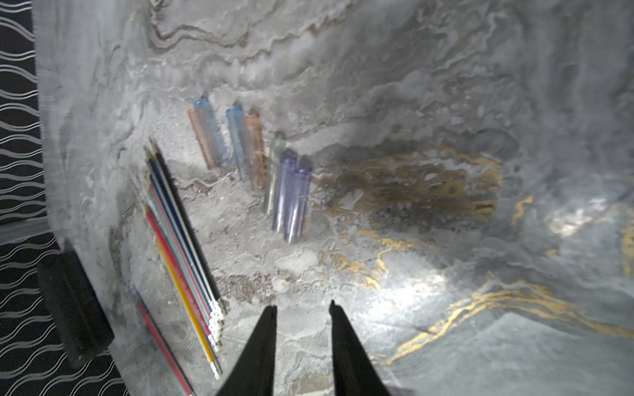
Q: In three-dimensional space, how far apart are point (287, 328) and point (175, 138)?
A: about 18.5 centimetres
Q: How much more remote from the camera is point (138, 294) than point (133, 62)?
A: about 14.3 centimetres
Q: Estimate the distance that separates point (225, 314) and point (138, 294).
A: about 23.6 centimetres
Q: Can you tell me whether point (168, 277) or point (175, 138) is closer to the camera?
A: point (175, 138)
Q: Any idea how far point (133, 62) is from point (168, 277)?
A: about 23.0 centimetres
Q: Of point (287, 328) and point (226, 366), which one is farther from the camera?
A: point (226, 366)
